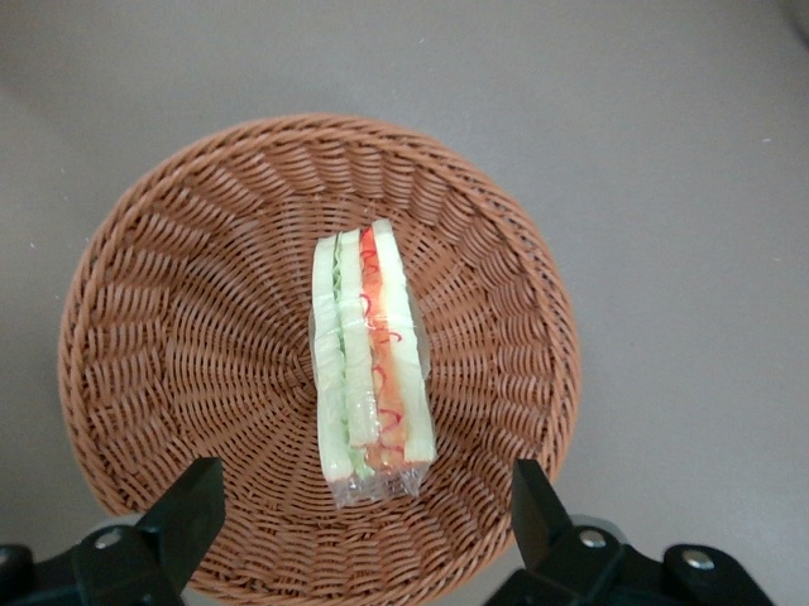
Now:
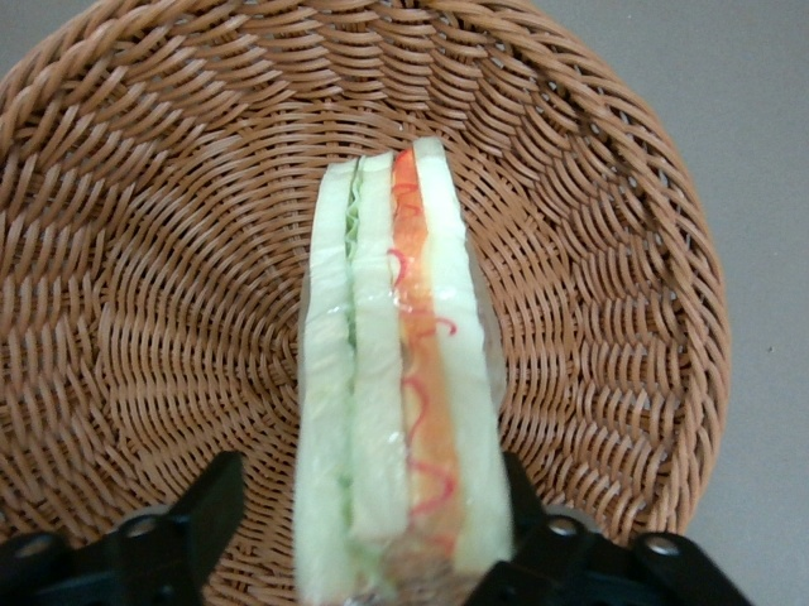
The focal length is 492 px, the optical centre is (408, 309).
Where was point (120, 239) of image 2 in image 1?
[179, 292]
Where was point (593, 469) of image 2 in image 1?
[508, 432]
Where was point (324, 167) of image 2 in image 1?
[316, 239]
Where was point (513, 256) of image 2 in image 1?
[445, 291]
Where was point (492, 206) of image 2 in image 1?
[429, 258]
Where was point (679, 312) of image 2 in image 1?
[545, 324]
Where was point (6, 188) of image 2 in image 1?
[116, 267]
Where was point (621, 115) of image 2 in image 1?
[499, 205]
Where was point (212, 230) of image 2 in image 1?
[242, 284]
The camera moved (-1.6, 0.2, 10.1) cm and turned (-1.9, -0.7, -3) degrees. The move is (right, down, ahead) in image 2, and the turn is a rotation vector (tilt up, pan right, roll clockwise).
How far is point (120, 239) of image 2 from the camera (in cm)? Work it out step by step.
In image 1: (179, 292)
Lens distortion: small
With the camera's turn undone = (179, 292) rotated by (1.9, 0.7, 3) degrees = (187, 264)
Disparity in x = 187 - 120 = 67 px
Pixels from centre = 187 - 408 = -221 px
Depth = (focal length · move right - pixels from centre · move ahead) / disparity = (492 · (-1.6) - (-221) · 10.1) / 67 = (-787.2 - (-2232.1)) / 67 = 1444.9 / 67 = 21.6 cm
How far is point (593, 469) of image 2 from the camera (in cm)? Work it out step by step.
In image 1: (508, 432)
Lens distortion: small
With the camera's turn undone = (508, 432) rotated by (1.9, 0.7, 3) degrees = (507, 420)
Disparity in x = 507 - 593 = -86 px
Pixels from centre = 507 - 408 = 99 px
Depth = (focal length · move right - pixels from centre · move ahead) / disparity = (492 · (-1.6) - 99 · 10.1) / (-86) = (-787.2 - 999.9) / (-86) = -1787.1 / (-86) = 20.8 cm
